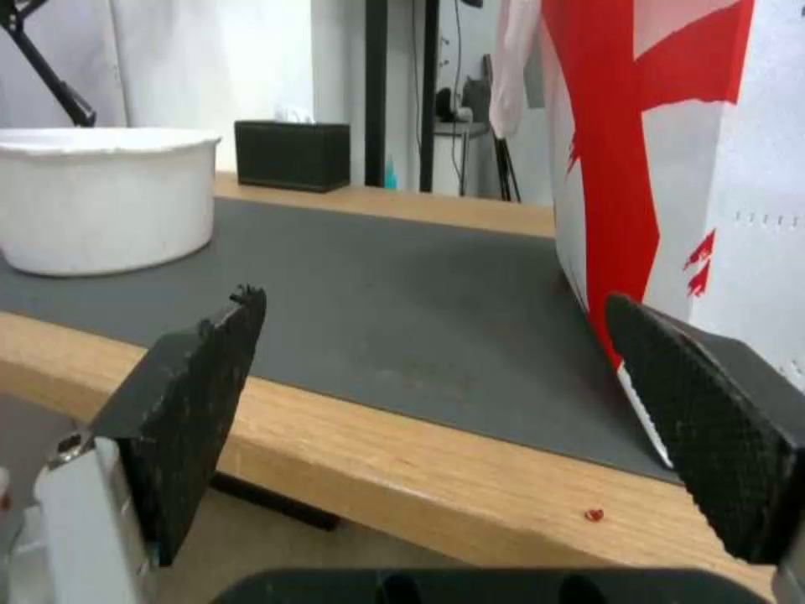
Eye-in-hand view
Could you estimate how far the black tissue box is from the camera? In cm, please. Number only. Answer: 80.7
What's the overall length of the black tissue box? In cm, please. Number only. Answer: 22.6
